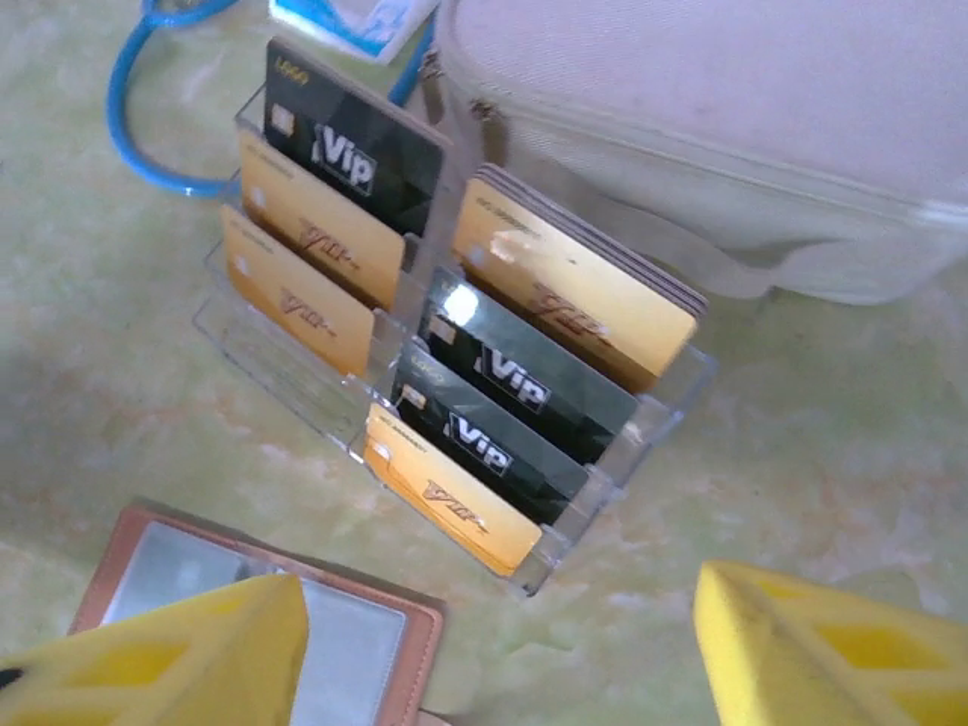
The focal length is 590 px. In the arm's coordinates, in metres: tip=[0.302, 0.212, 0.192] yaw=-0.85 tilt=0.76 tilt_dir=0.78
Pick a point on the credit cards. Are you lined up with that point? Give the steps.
Credit cards: pixel (481, 442)
Where the gripper would land if it went straight down: (522, 572)
Gap right in the picture ≈ -0.013 m
Gap up in the picture ≈ 0.049 m
Picture right, in the arm's axes = (cos(yaw), sin(yaw)) = (cos(-0.85), sin(-0.85)) = (0.660, -0.751)
Picture up, in the arm's axes = (-sin(yaw), cos(yaw)) = (0.751, 0.660)
Move = gap right × picture right + gap up × picture up = -0.013 × (0.660, -0.751) + 0.049 × (0.751, 0.660) = (0.028, 0.042) m
Target = tip + move = (0.302, 0.212) + (0.028, 0.042) = (0.330, 0.254) m
Distance to move = √(0.028² + 0.042²) = 0.050 m
Lined up (within 0.02 m)? 0.050 ≥ 0.02, so no
